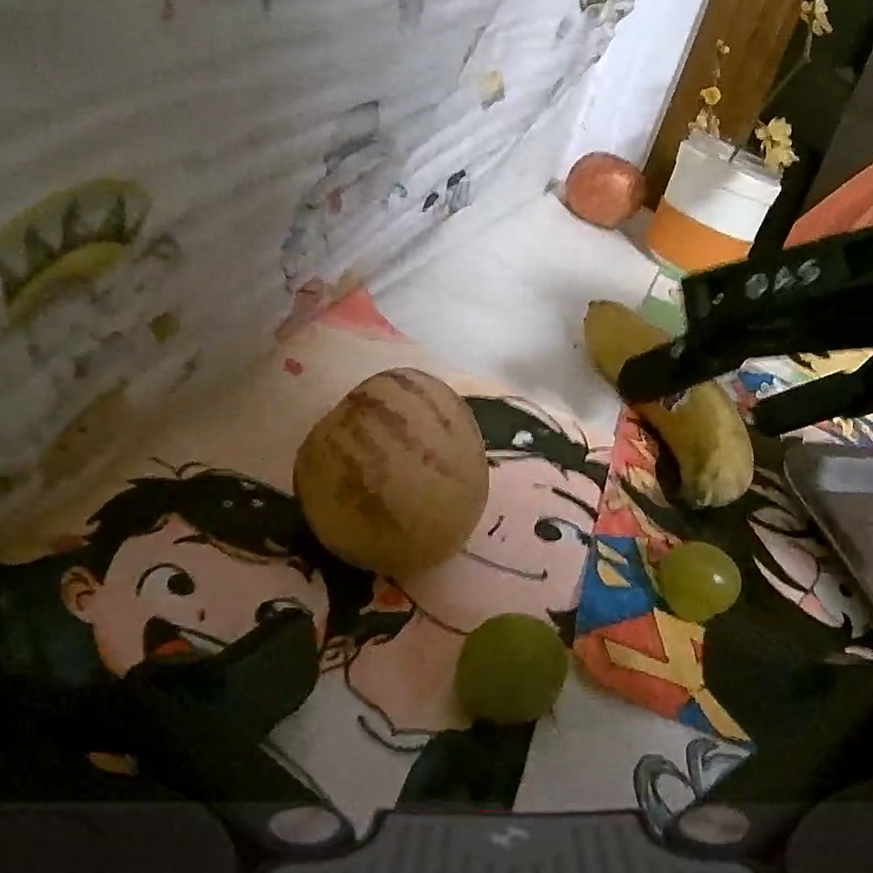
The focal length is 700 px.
Suppose the photo is turned upside down. Does the green grape at 694,575 end up nearer the top than the banana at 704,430?
[A] no
[B] yes
B
Filling the blank in 'the tan striped fruit at 390,477 is to the ___ of the banana', which word makes it true, left or right?
[A] left
[B] right
A
With sorted(objs, key=lambda o: -o.x), would the banana appear after or before a detection at the image's centre column?
[A] before
[B] after
A
If a reach ended at the green grape at 694,575 instead of the tan striped fruit at 390,477, which way must the arm go to fix it, left or right?
[A] left
[B] right
A
Suppose a cable pulls the tan striped fruit at 390,477 and the banana toward the lens at the same speed. Does the banana arrive first?
[A] no
[B] yes
A
Suppose you tipped the photo onto its side so its top edge faced right. Which of the banana or the green grape at 694,575 would sit nearer the left edge?
[A] the green grape
[B] the banana
A
